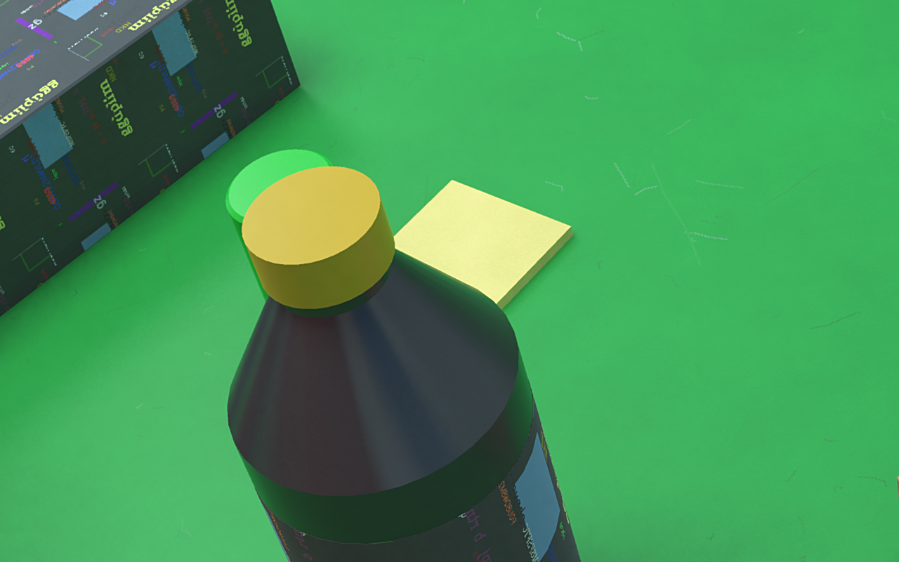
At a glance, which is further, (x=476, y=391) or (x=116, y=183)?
(x=116, y=183)

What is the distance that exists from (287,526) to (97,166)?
268mm

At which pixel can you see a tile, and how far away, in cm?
[482,240], 62.6 cm

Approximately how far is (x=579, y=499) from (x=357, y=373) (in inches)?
6.28

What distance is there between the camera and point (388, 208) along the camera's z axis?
654 millimetres

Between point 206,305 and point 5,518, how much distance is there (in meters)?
0.100

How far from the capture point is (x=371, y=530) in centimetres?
41.4

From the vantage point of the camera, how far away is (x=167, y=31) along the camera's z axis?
2.170ft

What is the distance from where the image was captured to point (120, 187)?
674 mm

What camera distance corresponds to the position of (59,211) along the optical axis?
659mm

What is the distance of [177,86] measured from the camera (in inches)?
26.54

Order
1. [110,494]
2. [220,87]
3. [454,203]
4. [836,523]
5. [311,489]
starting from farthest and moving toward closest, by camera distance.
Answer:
1. [220,87]
2. [454,203]
3. [110,494]
4. [836,523]
5. [311,489]

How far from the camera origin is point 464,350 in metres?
0.412

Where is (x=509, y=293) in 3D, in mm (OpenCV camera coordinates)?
(19, 4, 607)

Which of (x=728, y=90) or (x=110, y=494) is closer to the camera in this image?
(x=110, y=494)

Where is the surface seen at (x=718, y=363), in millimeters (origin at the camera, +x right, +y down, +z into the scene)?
(81, 25, 569)

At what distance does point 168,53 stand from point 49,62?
1.62 inches

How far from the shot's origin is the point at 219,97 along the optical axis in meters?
0.690
